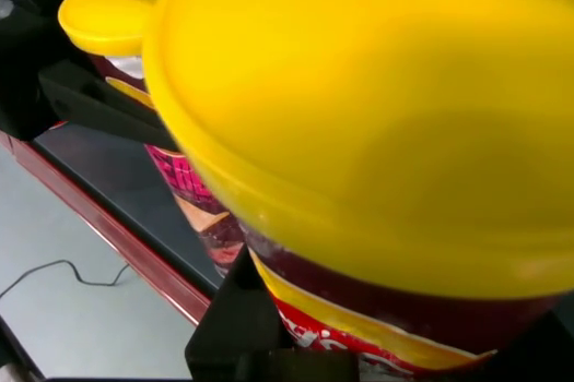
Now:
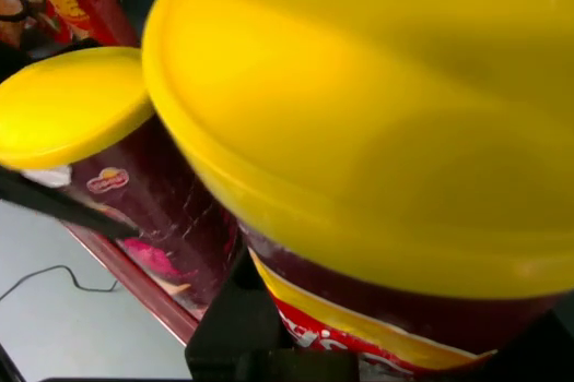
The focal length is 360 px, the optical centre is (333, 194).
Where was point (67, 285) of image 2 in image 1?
[69, 279]
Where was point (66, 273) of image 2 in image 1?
[68, 267]
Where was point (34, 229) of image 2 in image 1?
[38, 224]
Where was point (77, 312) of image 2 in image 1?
[79, 306]
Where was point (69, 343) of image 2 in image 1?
[72, 336]
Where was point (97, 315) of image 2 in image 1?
[100, 310]
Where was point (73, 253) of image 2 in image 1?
[77, 248]
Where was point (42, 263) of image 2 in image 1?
[45, 258]
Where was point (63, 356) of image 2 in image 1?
[66, 349]
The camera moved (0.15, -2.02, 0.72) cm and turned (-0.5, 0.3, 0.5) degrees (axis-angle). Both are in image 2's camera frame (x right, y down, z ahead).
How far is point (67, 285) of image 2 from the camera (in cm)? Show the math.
Match in image 1: (69, 279)
Lens distortion: small
Corrected for the turn = (69, 279) rotated by (0.5, -0.3, -0.5) degrees = (67, 278)
Parallax in y = 278 - 285 = -7 px, too small to triangulate
Depth ≈ 130.4 cm
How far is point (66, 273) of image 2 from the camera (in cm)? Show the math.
Match in image 1: (68, 267)
Lens distortion: small
Corrected for the turn = (68, 267) rotated by (0.5, -0.3, -0.5) degrees = (66, 266)
Parallax in y = 266 - 273 = -7 px, too small to triangulate
Depth ≈ 133.1 cm
